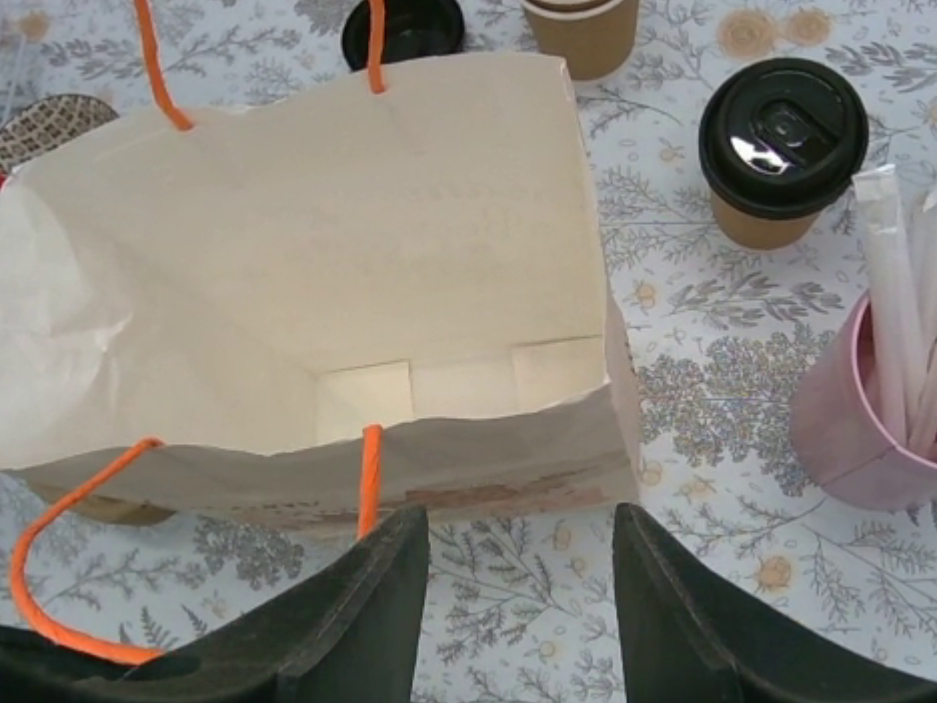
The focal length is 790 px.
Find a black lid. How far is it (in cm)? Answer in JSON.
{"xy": [785, 127], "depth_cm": 41.0}
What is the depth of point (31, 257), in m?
0.287
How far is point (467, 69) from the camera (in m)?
0.265
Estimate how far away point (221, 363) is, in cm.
40.9
